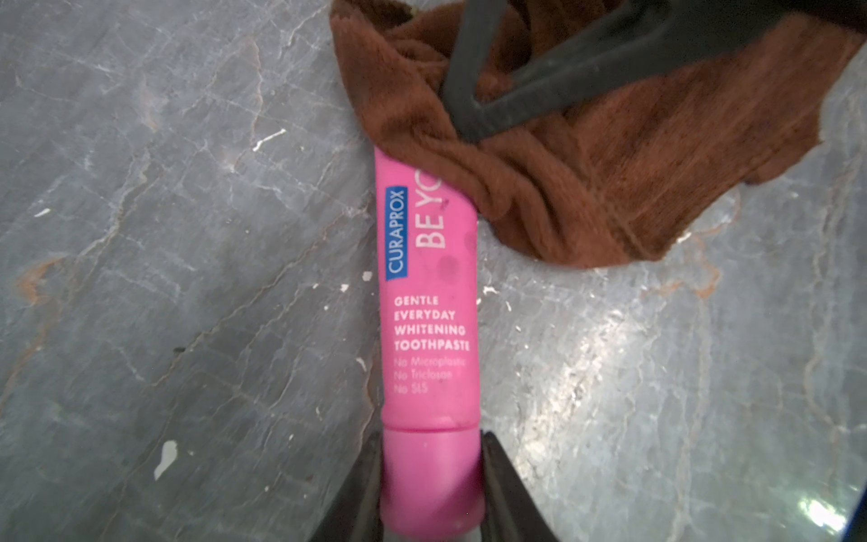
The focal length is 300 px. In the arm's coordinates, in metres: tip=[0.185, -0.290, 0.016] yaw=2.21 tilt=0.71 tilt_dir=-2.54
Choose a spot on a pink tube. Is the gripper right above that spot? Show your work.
Pink tube: at (431, 497)
Going straight down, the gripper lands at: (431, 445)
Offset right in the picture: about -0.001 m
Offset up in the picture: about -0.004 m
Picture right, in the arm's axes = (cos(yaw), sin(yaw)) = (cos(2.21), sin(2.21)) = (-0.597, 0.803)
Picture up, in the arm's axes = (-sin(yaw), cos(yaw)) = (-0.803, -0.597)
Move = offset right * picture right + offset up * picture up = -0.001 * (-0.597, 0.803) + (-0.004) * (-0.803, -0.597) = (0.004, 0.002) m
Target = tip + move = (0.185, -0.290) + (0.004, 0.002) = (0.189, -0.288) m
Distance to move = sqrt(0.004^2 + 0.002^2) = 0.004 m
Lined up (within 0.02 m)? 0.004 < 0.02, so yes
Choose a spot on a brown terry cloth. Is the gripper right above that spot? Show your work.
Brown terry cloth: at (588, 185)
Going straight down, the gripper lands at: (431, 445)
Offset right in the picture: about 0.055 m
Offset up in the picture: about 0.080 m
Picture right, in the arm's axes = (cos(yaw), sin(yaw)) = (cos(2.21), sin(2.21)) = (-0.597, 0.803)
Picture up, in the arm's axes = (-sin(yaw), cos(yaw)) = (-0.803, -0.597)
Move = offset right * picture right + offset up * picture up = 0.055 * (-0.597, 0.803) + 0.080 * (-0.803, -0.597) = (-0.097, -0.004) m
Target = tip + move = (0.185, -0.290) + (-0.097, -0.004) = (0.088, -0.294) m
Distance to move = sqrt((-0.097)^2 + (-0.004)^2) = 0.097 m
Lined up (within 0.02 m)? 0.097 >= 0.02, so no
